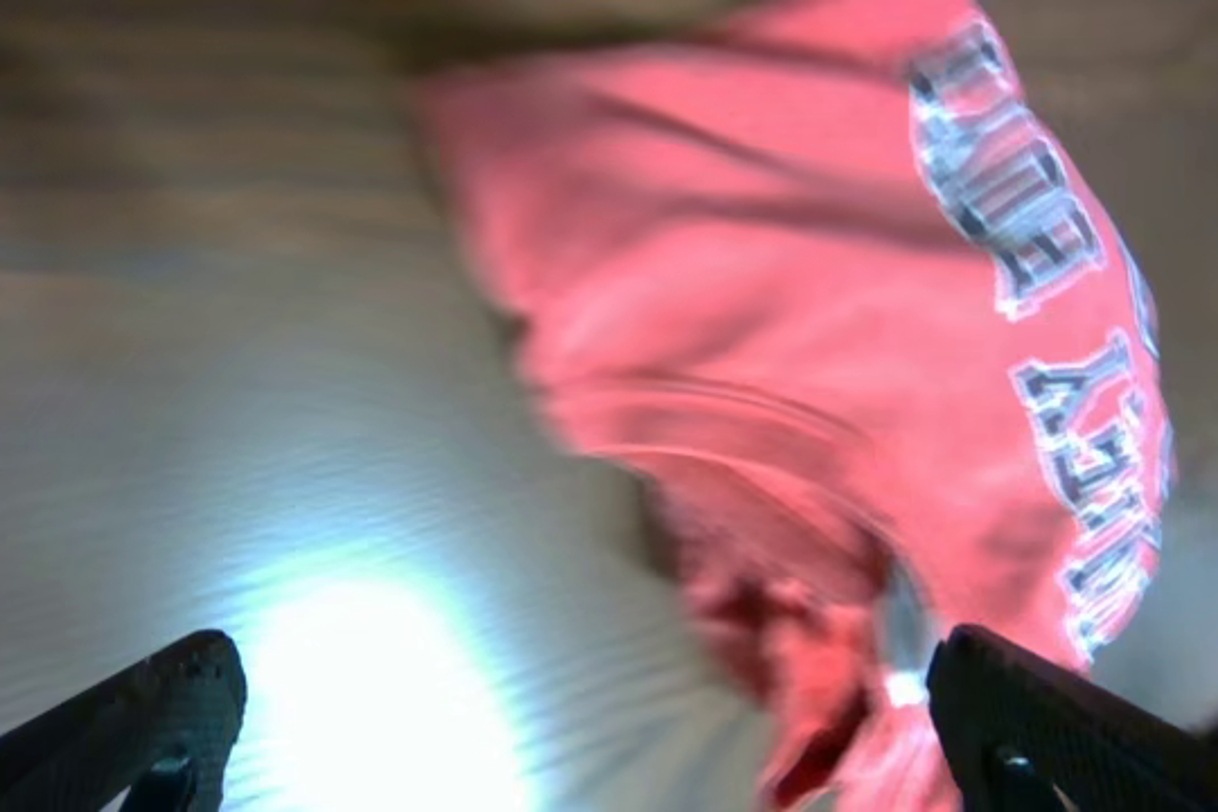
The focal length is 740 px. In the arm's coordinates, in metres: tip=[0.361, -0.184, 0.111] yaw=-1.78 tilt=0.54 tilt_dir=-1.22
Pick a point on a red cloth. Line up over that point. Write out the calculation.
Red cloth: pixel (792, 237)
Spot straight below the gripper: (386, 459)
Gap right in the picture ≈ 0.095 m
Gap up in the picture ≈ 0.060 m
Picture right, in the arm's axes = (cos(yaw), sin(yaw)) = (cos(-1.78), sin(-1.78)) = (-0.208, -0.978)
Picture up, in the arm's axes = (-sin(yaw), cos(yaw)) = (0.978, -0.208)
Move = gap right · picture right + gap up · picture up = 0.095 · (-0.208, -0.978) + 0.060 · (0.978, -0.208) = (0.039, -0.105) m
New position = tip + move = (0.361, -0.184) + (0.039, -0.105) = (0.400, -0.289) m
Length of the move = √(0.039² + (-0.105)²) = 0.112 m
Lined up to begin with (within 0.02 m)? 0.112 ≥ 0.02, so no
